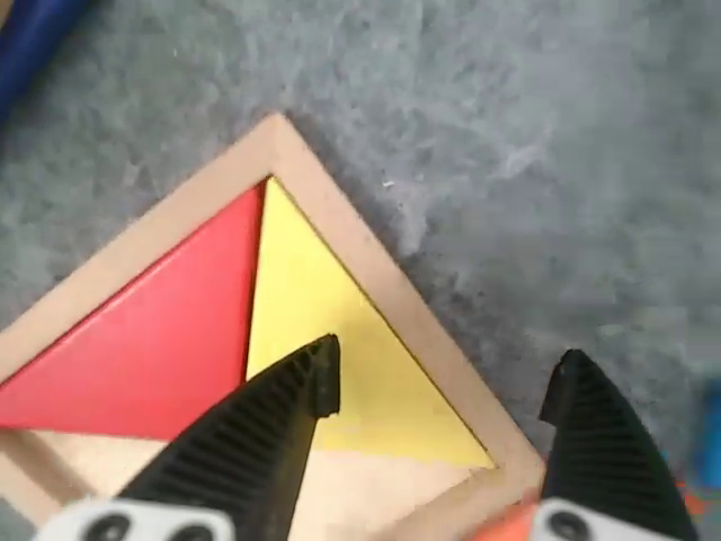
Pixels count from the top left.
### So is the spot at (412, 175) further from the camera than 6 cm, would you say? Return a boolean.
true

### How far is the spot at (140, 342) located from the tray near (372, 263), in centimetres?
6

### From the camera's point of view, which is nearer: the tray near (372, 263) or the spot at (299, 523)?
tray near (372, 263)

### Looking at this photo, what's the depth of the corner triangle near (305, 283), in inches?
5

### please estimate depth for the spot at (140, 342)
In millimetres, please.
126

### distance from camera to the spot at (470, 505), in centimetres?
14

